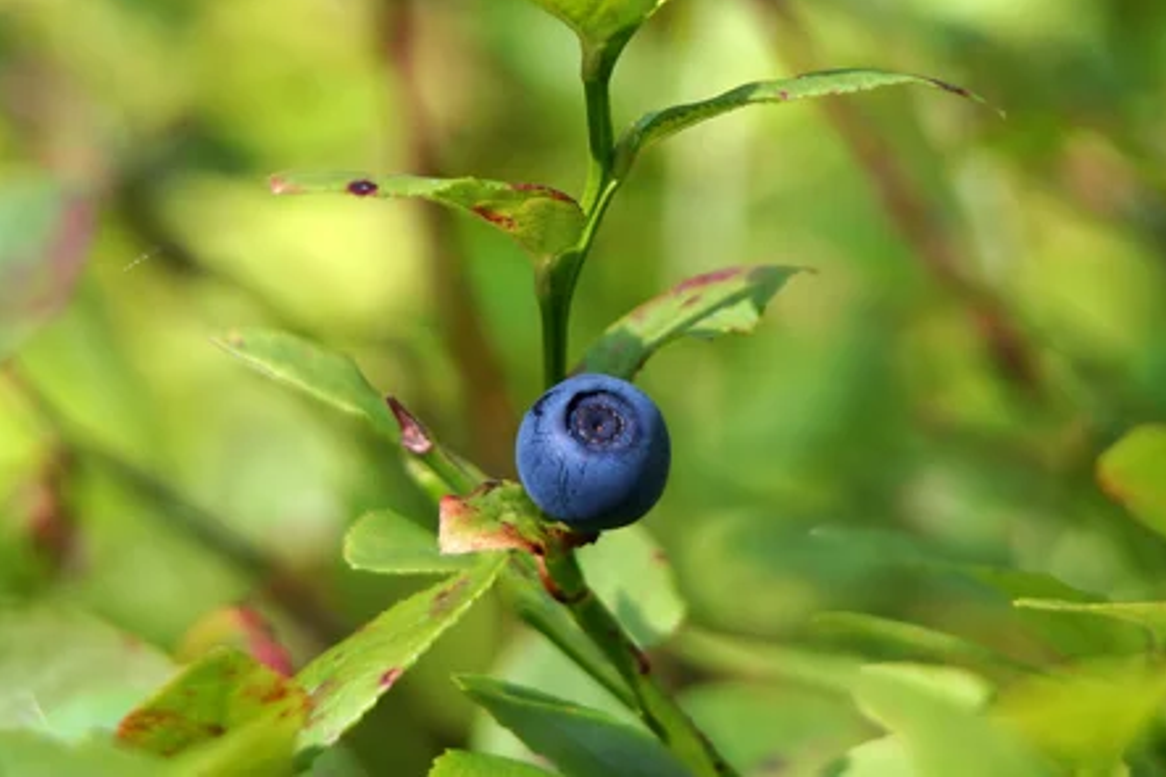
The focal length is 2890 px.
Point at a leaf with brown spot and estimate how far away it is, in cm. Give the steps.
Pixel: (472, 196)
Edge pixels: (272, 177), (583, 225)
Apparent size = √((583 - 272)² + (225 - 177)²) = 315 px
Physical size ≈ 1.5 cm
Depth = focal length · physical size / apparent size = 2890 · 1.5 / 315 = 13.8 cm
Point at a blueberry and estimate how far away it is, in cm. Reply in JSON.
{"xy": [593, 451], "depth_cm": 14.4}
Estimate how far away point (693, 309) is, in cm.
15.7
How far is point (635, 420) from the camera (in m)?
0.149
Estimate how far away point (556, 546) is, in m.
0.146
